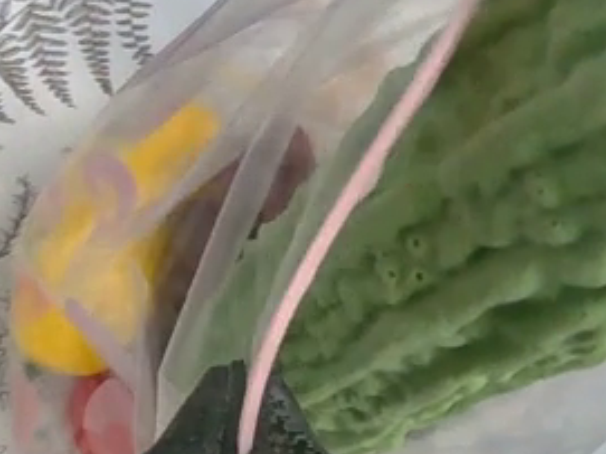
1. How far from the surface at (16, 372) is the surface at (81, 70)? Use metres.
Approximately 0.125 metres
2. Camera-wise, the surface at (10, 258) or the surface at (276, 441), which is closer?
The surface at (276, 441)
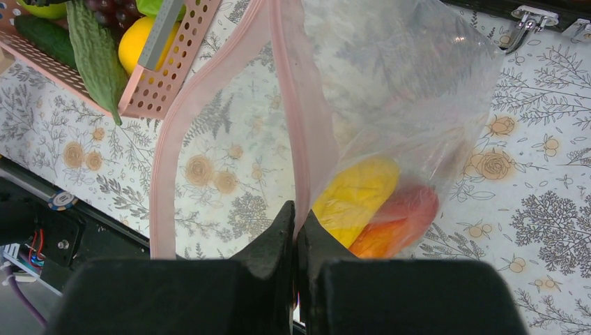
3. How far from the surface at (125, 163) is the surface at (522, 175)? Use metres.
Approximately 0.473 metres
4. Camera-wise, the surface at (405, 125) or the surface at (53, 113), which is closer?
The surface at (405, 125)
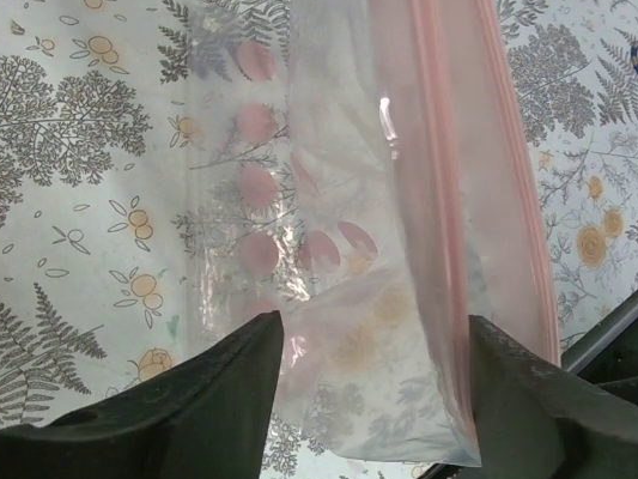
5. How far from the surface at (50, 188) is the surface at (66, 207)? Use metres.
Approximately 0.012 metres
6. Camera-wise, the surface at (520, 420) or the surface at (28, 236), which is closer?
The surface at (520, 420)
